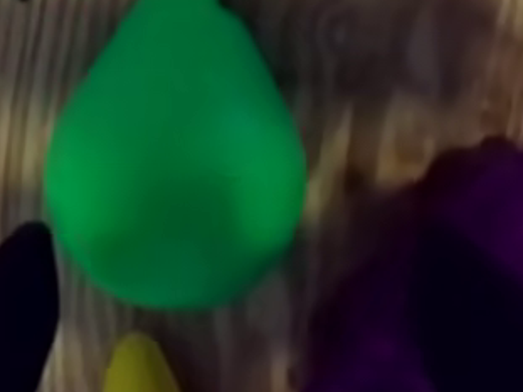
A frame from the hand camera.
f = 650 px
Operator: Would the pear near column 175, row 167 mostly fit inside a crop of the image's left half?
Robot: yes
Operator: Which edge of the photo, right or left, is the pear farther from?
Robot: right
